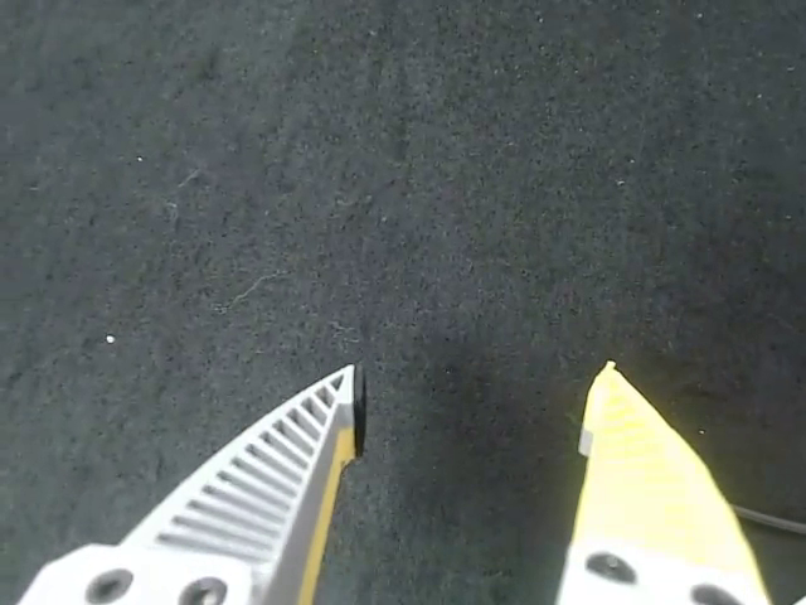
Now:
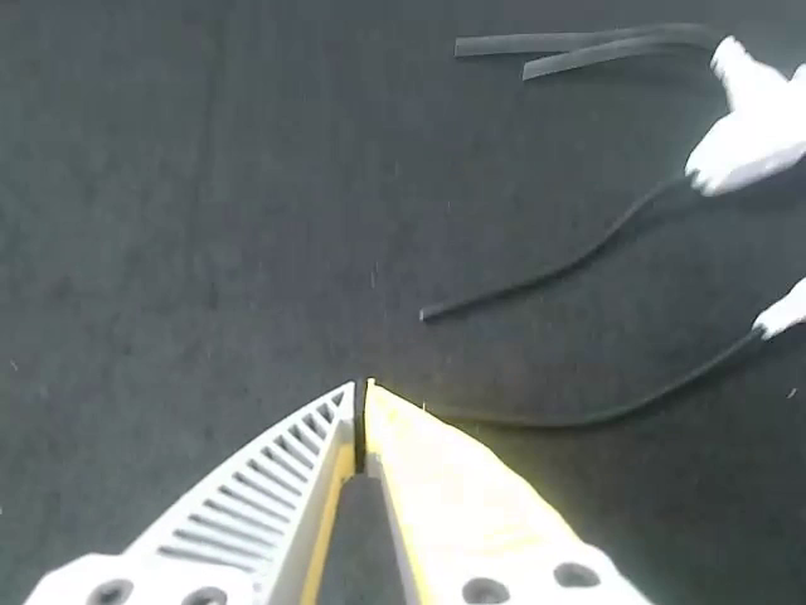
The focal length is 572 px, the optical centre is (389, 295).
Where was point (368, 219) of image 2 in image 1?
[629, 110]
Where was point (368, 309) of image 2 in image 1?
[598, 241]
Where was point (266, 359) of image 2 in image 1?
[451, 269]
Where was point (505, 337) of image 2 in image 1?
[771, 335]
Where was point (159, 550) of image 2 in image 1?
on the gripper
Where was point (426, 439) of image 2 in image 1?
on the gripper
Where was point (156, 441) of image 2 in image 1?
[301, 330]
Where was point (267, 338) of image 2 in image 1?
[458, 240]
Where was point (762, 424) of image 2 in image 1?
out of view
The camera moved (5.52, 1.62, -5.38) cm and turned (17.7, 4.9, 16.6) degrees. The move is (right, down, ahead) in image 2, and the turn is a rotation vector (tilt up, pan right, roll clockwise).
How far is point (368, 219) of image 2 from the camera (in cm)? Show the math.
Match in image 1: (629, 110)
Lens distortion: small
Corrected for the turn = (629, 110) rotated by (-17.7, -4.9, -16.6) degrees = (528, 245)
Shift in x = 528 - 368 = 160 px
Pixels from centre = 528 - 389 = 139 px
Depth = (focal length · move right - pixels from centre · move ahead) / shift = (572 · 5.52 - 139 · (-5.38)) / 160 = (3157.44 - (-747.82)) / 160 = 3905.26 / 160 = 24.4 cm
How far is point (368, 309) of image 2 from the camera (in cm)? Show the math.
Match in image 1: (598, 241)
Lens distortion: small
Corrected for the turn = (598, 241) rotated by (-17.7, -4.9, -16.6) degrees = (547, 366)
Shift in x = 547 - 368 = 179 px
Pixels from centre = 547 - 389 = 158 px
Depth = (focal length · move right - pixels from centre · move ahead) / shift = (572 · 5.52 - 158 · (-5.38)) / 179 = (3157.44 - (-850.04)) / 179 = 4007.48 / 179 = 22.4 cm
